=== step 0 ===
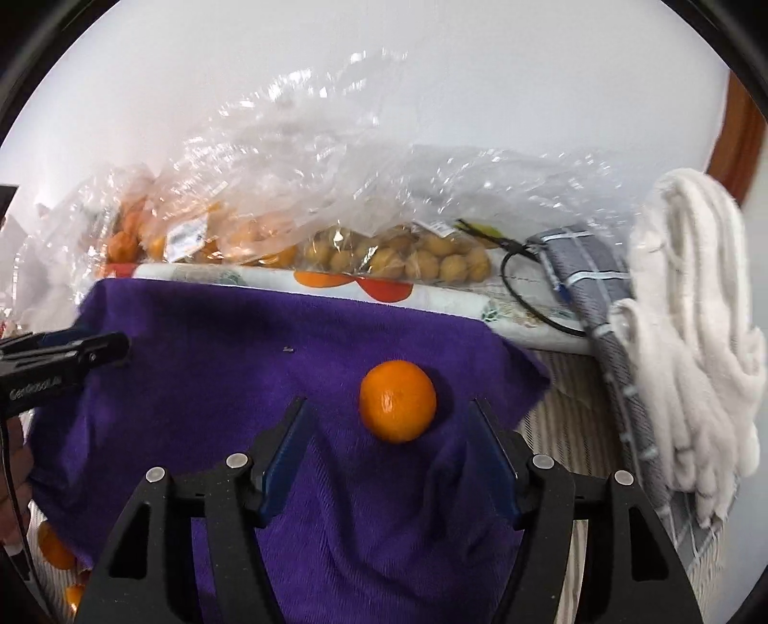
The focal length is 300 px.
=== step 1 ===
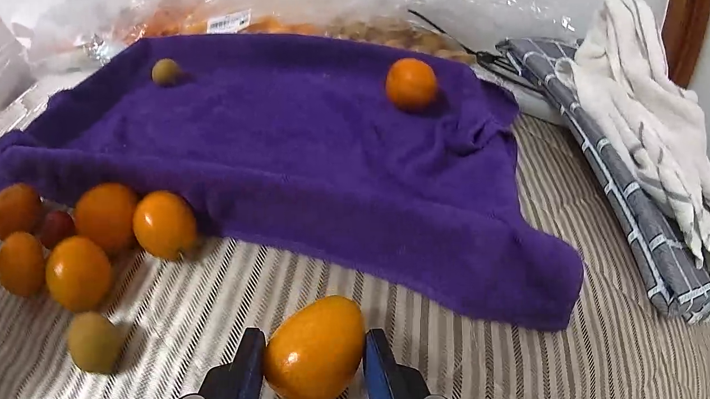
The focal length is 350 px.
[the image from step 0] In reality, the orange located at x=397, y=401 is 4.1 cm wide.
